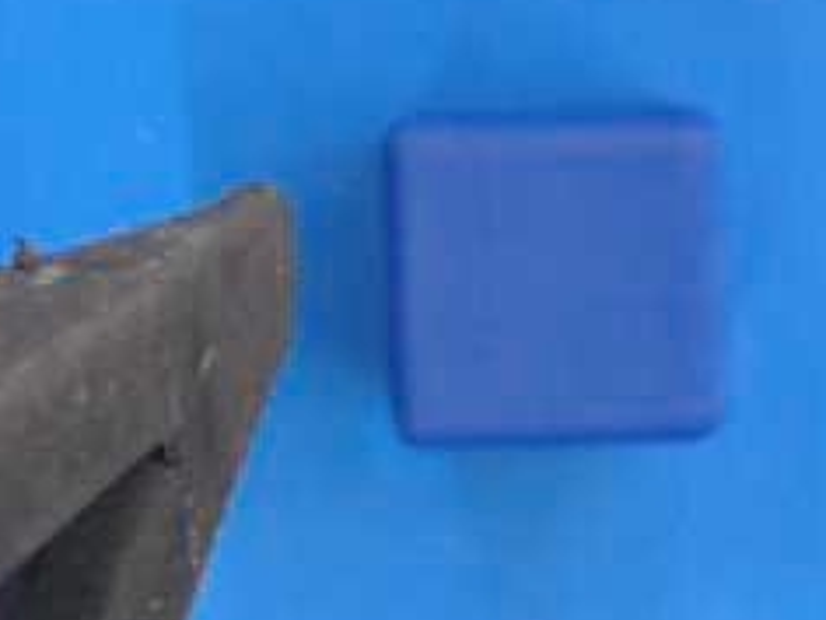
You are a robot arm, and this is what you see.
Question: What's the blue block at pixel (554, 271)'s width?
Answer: 4.0 cm

